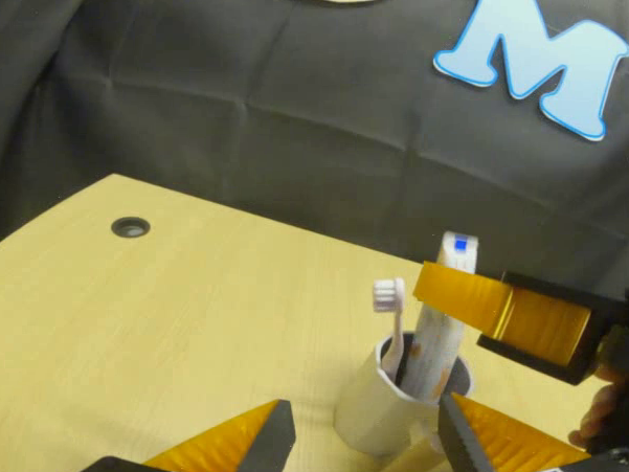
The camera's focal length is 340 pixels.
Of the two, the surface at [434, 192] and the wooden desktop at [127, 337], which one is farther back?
the surface at [434, 192]
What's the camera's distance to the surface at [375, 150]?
~59.4 centimetres
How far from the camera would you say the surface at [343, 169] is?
~62.2 centimetres
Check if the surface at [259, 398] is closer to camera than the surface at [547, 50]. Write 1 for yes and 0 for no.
1
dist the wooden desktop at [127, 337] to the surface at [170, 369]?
~6.4 centimetres
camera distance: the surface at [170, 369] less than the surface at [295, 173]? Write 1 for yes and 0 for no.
1
